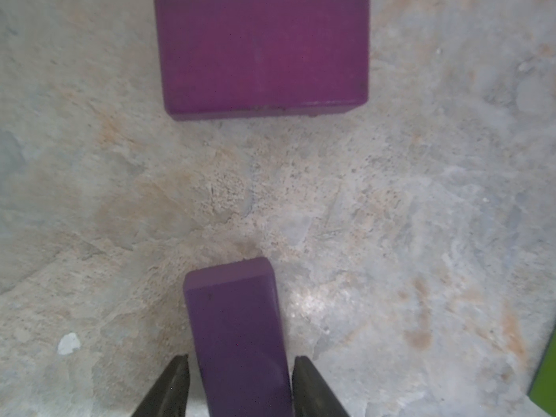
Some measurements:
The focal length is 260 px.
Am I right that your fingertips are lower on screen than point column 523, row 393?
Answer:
No
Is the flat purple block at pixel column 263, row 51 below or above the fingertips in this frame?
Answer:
Above
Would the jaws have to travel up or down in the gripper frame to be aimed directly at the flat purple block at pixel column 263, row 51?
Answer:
Up
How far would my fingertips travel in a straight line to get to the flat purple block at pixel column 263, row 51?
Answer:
Approximately 0.095 m
